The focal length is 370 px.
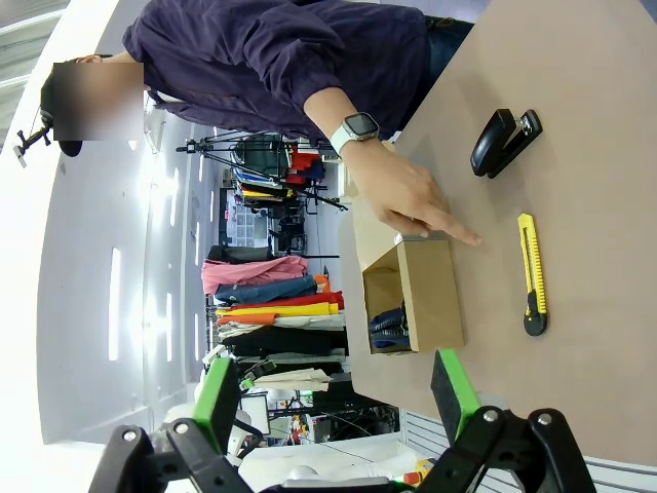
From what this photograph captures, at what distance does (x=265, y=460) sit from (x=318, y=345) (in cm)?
76.8

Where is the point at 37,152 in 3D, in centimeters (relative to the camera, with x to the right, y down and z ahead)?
(-200.1, -70.0, 193.1)

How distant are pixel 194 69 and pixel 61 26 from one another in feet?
9.253

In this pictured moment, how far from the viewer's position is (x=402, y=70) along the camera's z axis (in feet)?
2.259

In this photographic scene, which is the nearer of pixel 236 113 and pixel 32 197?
pixel 236 113

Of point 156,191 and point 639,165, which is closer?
point 639,165

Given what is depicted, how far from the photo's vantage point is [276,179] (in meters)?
4.569

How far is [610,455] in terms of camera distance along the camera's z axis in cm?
26.1

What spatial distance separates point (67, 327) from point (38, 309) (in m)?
0.423

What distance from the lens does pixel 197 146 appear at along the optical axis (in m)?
2.769

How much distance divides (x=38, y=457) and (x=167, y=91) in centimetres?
218.9

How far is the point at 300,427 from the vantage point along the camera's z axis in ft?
10.855

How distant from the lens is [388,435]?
2.187 metres

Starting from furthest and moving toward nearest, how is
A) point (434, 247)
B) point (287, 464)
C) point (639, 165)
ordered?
point (287, 464), point (434, 247), point (639, 165)

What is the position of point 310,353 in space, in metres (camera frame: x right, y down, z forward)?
(-0.113, 0.599, 2.200)

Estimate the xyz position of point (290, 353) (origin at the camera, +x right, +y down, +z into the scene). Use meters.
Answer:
(-0.238, 0.599, 2.197)

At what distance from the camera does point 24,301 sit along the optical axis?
1.767m

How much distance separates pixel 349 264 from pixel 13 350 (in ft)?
6.787

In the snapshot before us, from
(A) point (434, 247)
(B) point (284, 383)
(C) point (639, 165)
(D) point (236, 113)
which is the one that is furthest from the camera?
(B) point (284, 383)

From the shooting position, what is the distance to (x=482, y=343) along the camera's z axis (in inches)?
20.20

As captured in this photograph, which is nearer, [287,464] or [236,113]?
[236,113]

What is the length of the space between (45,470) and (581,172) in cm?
242.2

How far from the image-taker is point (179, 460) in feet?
0.298
